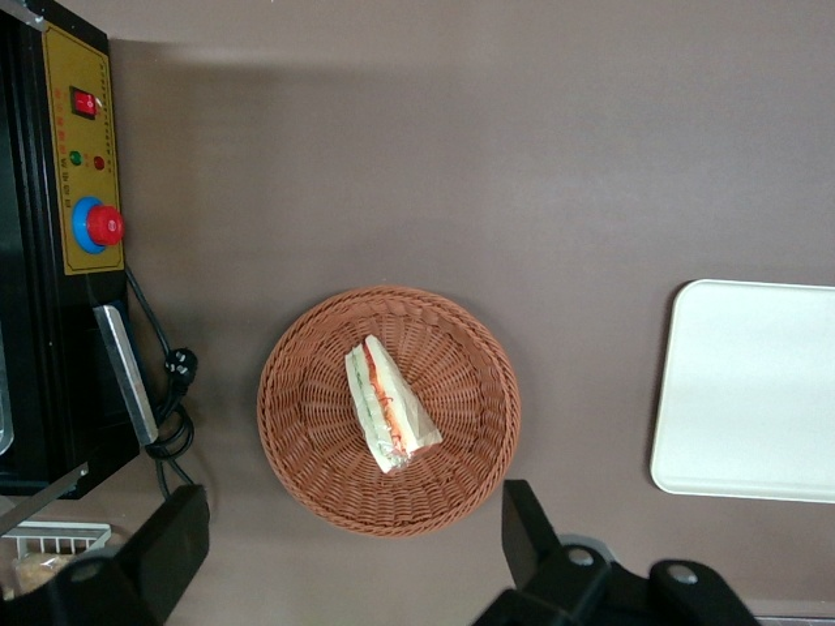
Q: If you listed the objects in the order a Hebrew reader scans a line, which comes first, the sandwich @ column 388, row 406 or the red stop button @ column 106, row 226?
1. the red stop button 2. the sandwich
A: 2
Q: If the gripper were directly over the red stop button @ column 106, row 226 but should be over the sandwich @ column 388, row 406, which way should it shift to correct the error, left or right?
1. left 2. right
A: 2
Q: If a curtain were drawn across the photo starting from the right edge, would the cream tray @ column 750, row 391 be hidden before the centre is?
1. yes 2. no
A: 1
